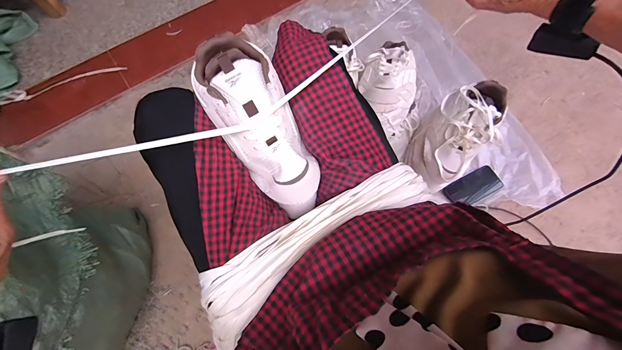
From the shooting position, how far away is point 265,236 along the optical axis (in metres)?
0.395

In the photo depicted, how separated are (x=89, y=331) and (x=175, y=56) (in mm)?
776

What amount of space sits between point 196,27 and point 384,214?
0.942 metres

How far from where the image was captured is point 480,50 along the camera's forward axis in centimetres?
98.1

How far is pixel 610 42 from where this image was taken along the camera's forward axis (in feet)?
1.023

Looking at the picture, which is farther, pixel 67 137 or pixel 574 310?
pixel 67 137

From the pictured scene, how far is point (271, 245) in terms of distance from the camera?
382 mm

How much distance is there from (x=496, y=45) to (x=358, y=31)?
0.469 m

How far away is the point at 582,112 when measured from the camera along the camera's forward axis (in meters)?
0.896

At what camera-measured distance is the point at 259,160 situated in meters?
0.405

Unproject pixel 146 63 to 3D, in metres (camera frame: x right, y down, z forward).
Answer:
(-0.521, -0.354, 0.928)

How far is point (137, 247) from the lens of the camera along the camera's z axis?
697 millimetres

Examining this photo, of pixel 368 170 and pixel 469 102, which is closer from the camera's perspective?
pixel 368 170

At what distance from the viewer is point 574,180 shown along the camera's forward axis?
0.830m

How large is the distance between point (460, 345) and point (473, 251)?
0.088 m

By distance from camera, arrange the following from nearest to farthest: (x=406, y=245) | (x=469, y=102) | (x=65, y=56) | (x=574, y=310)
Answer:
(x=574, y=310) < (x=406, y=245) < (x=469, y=102) < (x=65, y=56)

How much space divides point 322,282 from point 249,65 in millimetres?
283

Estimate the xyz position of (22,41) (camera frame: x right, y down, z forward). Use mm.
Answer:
(-952, -442, 968)

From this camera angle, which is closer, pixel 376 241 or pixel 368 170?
pixel 376 241

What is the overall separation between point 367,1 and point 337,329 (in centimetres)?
103.5

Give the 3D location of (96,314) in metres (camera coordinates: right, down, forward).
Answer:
(-0.387, 0.251, 0.529)

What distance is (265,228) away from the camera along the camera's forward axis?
395 mm

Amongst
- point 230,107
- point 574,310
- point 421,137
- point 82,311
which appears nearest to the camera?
point 574,310
